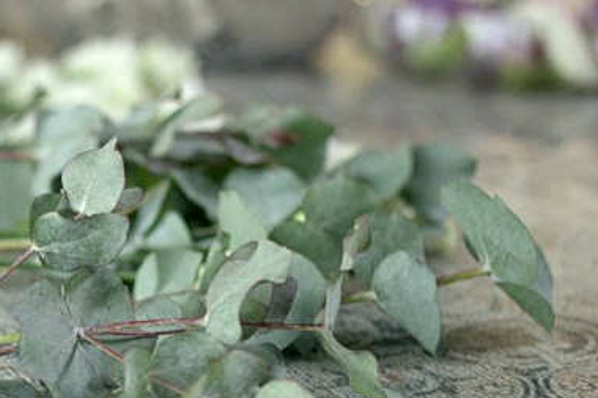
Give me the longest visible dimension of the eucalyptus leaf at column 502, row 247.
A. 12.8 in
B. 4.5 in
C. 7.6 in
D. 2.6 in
D
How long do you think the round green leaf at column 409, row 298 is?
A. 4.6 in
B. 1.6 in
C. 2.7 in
B
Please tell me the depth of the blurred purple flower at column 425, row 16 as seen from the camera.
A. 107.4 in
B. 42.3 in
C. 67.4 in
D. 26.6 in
C
